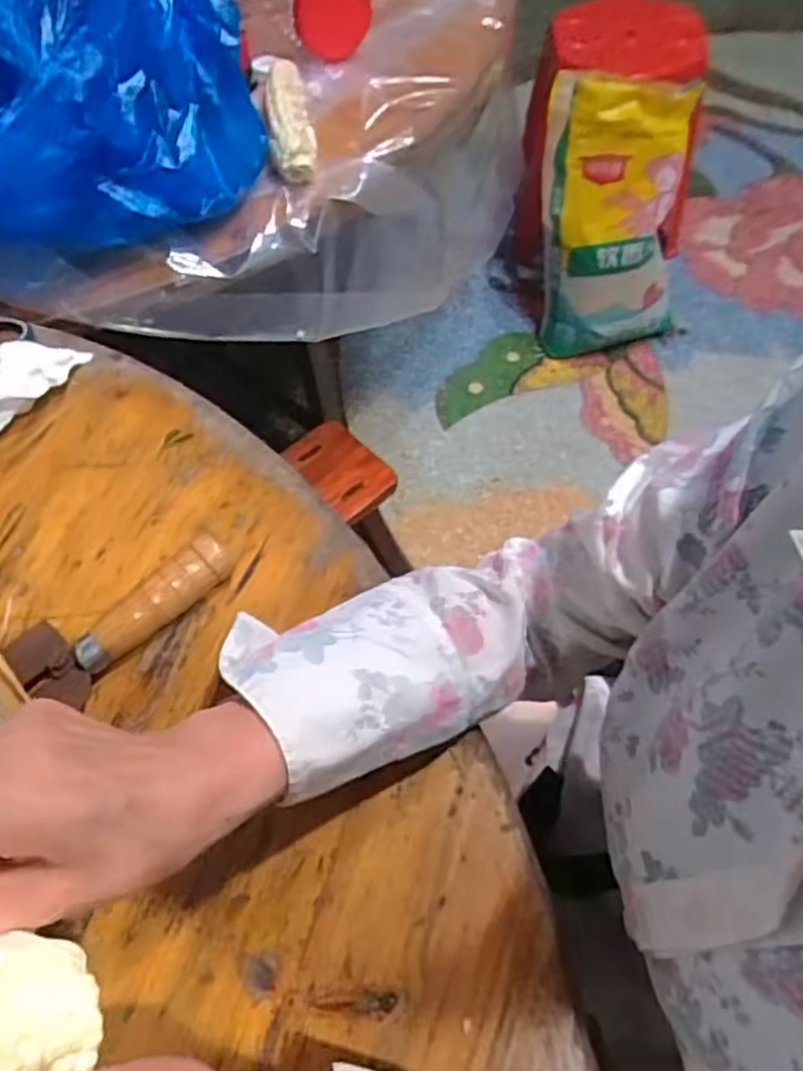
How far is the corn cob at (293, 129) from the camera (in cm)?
71.8
